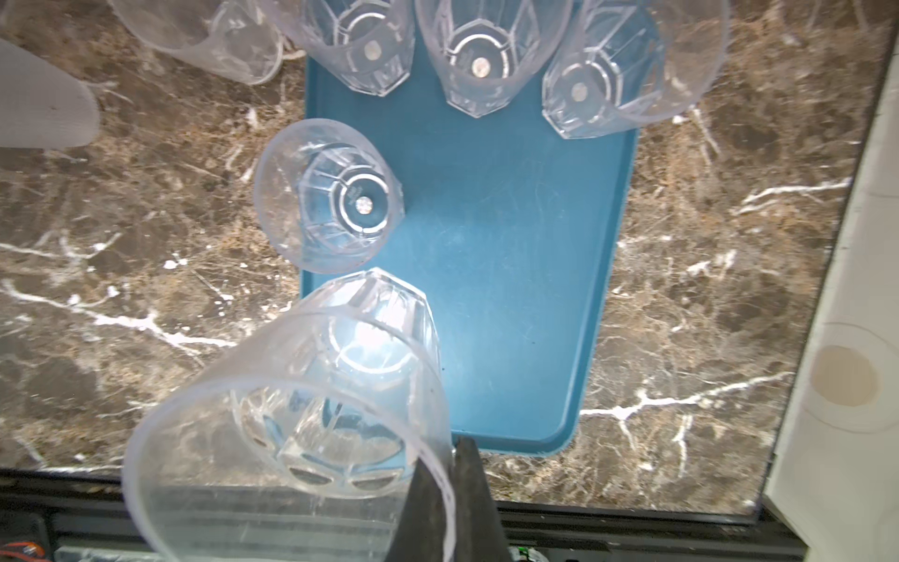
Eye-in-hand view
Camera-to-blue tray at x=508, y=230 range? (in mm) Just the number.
279
